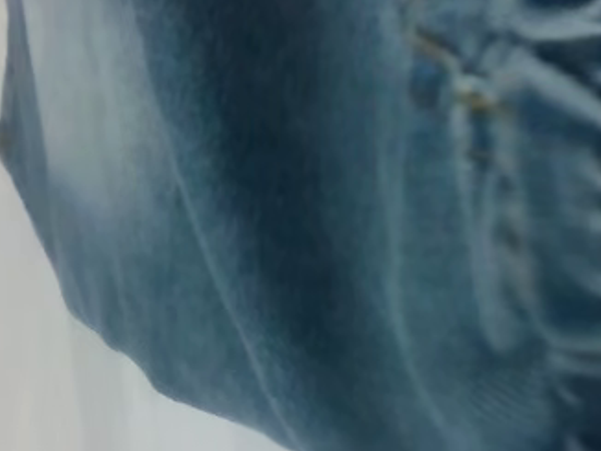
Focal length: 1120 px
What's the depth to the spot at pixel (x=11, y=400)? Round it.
About 27 inches from the camera.
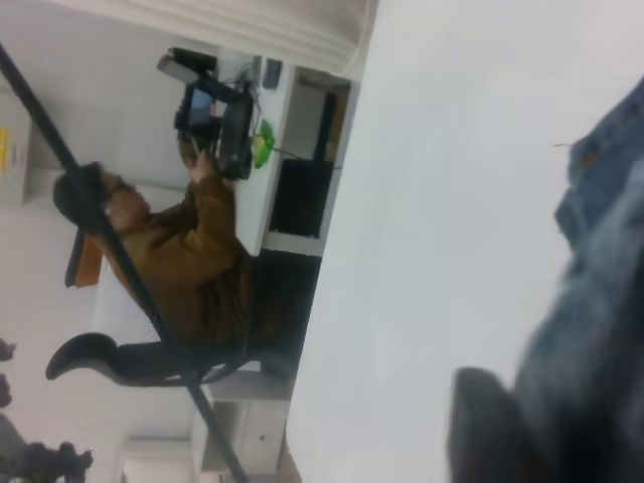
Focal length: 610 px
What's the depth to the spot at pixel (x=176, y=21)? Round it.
About 30 inches from the camera.
